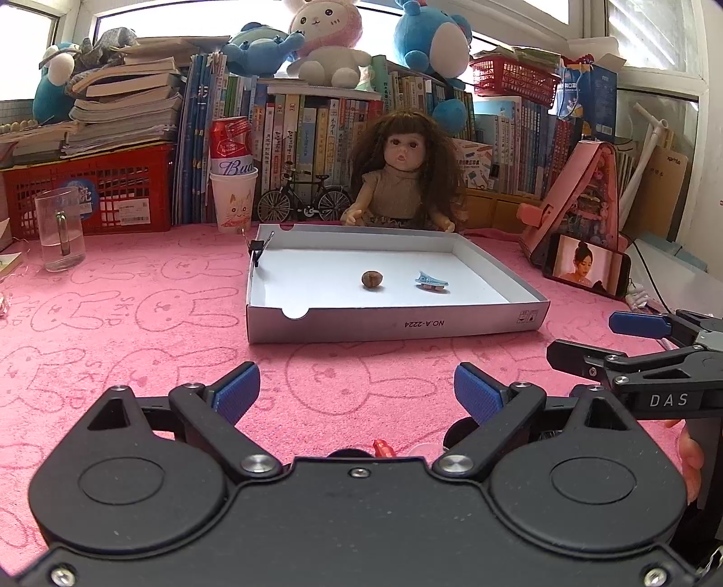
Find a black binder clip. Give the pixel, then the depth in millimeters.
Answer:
(259, 247), 357 millimeters

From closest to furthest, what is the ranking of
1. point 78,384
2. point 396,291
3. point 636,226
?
point 78,384 → point 396,291 → point 636,226

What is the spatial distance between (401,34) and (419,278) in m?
0.524

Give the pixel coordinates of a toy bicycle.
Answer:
(304,199)

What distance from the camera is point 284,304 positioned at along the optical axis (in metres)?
0.313

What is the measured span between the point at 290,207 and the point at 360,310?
1.162 feet

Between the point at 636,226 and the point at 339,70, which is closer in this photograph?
the point at 339,70

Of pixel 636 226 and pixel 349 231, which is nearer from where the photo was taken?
pixel 349 231

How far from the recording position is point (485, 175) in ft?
2.099

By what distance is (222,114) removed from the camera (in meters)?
0.475

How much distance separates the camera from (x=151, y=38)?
1.243 ft

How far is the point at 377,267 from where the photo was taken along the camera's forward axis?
0.431 m

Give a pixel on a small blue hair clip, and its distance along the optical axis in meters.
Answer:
[432,281], 0.388 meters

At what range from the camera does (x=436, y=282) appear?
1.271 ft

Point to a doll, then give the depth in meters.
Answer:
[405, 181], 0.521 meters

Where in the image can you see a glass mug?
(61,228)

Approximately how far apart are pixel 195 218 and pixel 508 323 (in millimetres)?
502

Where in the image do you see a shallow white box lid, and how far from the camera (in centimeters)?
[393,322], 27.7 centimeters

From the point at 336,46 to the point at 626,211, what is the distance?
794 mm

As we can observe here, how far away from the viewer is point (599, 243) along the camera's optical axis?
1.587 feet

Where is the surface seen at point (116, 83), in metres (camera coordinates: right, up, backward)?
(-0.385, 0.319, -0.357)

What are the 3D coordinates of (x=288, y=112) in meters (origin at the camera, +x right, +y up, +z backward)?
(-0.124, 0.300, -0.525)

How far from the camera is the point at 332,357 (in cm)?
25.8
